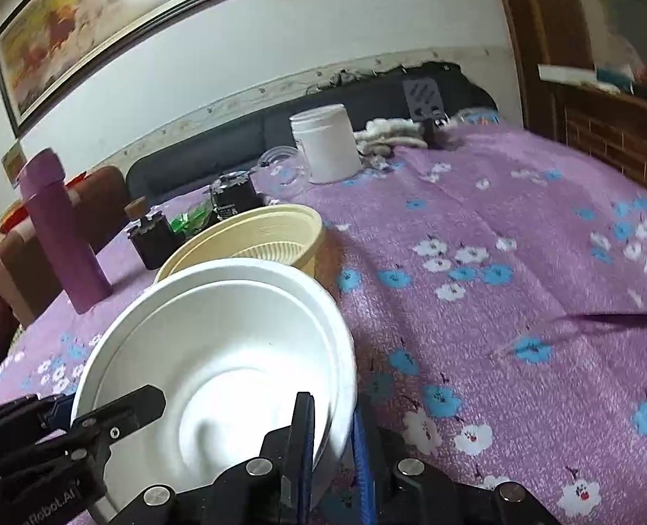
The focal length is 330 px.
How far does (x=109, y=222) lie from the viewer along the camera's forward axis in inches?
61.55

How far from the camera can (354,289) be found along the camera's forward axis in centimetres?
22.3

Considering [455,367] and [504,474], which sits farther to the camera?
[455,367]

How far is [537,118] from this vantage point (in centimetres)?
124.3

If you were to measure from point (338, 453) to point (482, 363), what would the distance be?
0.110 meters

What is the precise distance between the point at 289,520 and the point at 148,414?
0.117m

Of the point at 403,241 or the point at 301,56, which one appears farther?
the point at 301,56

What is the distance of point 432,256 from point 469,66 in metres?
1.686

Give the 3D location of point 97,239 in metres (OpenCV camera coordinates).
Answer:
(-1.175, -0.166, 1.458)

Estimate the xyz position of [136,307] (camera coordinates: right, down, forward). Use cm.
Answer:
(-10.5, 2.2, 16.6)

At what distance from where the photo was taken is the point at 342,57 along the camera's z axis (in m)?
1.450

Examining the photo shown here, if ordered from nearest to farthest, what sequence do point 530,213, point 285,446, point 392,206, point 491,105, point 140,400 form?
point 285,446
point 140,400
point 530,213
point 392,206
point 491,105

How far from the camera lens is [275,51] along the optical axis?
1.443 metres

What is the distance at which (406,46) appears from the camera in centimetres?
139.6

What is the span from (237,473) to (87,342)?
0.341m

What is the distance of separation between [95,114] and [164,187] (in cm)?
80.1

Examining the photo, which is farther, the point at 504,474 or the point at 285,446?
the point at 504,474

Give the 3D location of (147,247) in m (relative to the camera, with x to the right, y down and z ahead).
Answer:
(-0.232, -0.026, 0.398)

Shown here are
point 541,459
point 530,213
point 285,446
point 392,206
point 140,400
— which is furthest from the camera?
point 392,206

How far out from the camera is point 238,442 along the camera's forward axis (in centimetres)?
14.5

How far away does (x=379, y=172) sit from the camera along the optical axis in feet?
1.534

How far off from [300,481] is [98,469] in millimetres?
81

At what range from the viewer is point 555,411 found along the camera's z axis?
4.81 inches
